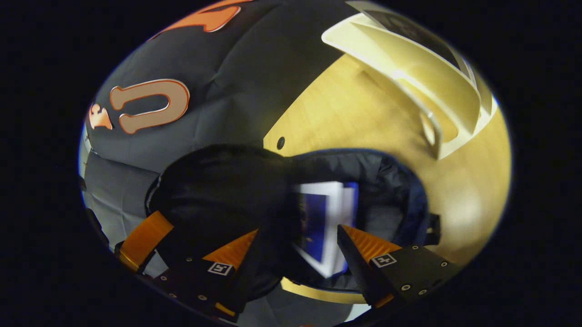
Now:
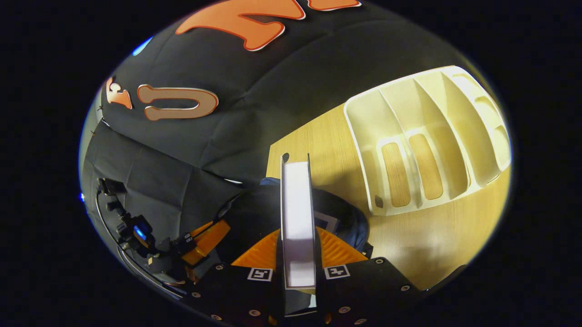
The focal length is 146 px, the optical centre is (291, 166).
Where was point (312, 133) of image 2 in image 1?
[304, 106]
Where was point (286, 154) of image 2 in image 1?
[281, 139]
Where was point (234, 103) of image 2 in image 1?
[207, 91]
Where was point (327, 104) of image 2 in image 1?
[310, 71]
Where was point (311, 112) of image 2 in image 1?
[296, 84]
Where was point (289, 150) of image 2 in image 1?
[284, 133]
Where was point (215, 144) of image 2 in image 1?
[201, 148]
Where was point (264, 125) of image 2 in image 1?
[247, 111]
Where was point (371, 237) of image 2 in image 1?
[434, 203]
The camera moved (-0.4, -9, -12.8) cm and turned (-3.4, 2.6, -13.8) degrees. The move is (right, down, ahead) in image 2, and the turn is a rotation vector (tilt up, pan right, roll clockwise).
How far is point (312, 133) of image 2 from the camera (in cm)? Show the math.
Match in image 1: (304, 106)
Lens distortion: too large to triangulate
Depth ≈ 57.3 cm
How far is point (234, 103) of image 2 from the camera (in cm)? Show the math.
Match in image 1: (207, 91)
Lens distortion: too large to triangulate
Depth ≈ 43.3 cm
